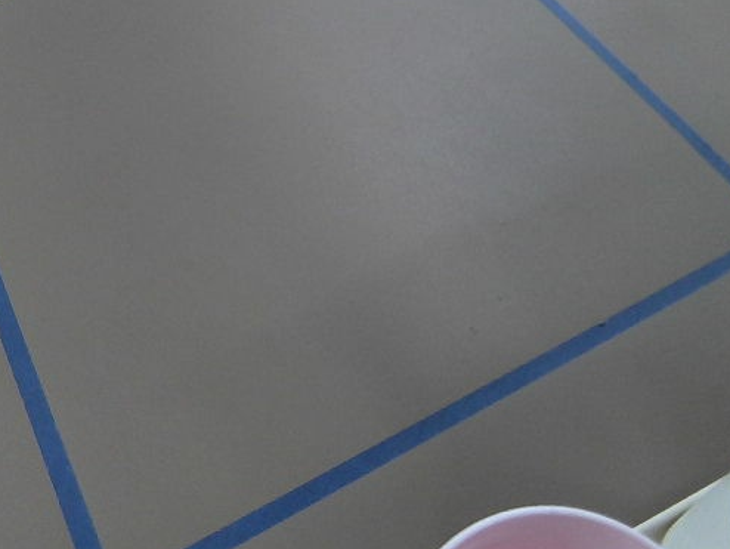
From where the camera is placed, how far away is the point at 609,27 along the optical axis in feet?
1.60

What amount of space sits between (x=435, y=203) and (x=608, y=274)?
10.2 cm

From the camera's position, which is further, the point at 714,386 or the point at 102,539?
the point at 714,386

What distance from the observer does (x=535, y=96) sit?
446 mm

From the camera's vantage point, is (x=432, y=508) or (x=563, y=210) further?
(x=563, y=210)

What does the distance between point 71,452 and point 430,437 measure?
165 mm

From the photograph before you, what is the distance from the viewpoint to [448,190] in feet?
1.32

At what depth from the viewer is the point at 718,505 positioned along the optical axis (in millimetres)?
235

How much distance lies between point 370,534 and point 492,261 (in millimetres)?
160

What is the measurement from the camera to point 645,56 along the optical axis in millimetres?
472

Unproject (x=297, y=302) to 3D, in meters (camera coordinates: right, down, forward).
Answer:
(-0.035, 0.015, 0.355)

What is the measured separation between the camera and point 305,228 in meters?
0.38

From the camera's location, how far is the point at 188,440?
1.025 ft

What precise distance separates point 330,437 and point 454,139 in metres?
0.20

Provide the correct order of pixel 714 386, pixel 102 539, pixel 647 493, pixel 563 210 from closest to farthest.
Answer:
1. pixel 102 539
2. pixel 647 493
3. pixel 714 386
4. pixel 563 210

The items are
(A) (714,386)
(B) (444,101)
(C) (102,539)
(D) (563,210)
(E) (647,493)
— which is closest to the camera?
(C) (102,539)

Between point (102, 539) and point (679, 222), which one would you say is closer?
point (102, 539)

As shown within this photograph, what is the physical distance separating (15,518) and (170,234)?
0.16m

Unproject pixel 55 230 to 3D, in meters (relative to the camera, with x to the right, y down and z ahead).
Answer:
(-0.168, -0.024, 0.371)

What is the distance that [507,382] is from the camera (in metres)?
0.34

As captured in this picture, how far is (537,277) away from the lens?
0.37m

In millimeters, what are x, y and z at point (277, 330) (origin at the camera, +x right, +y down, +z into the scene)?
(-45, 28, 346)

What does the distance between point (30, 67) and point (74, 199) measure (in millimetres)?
115
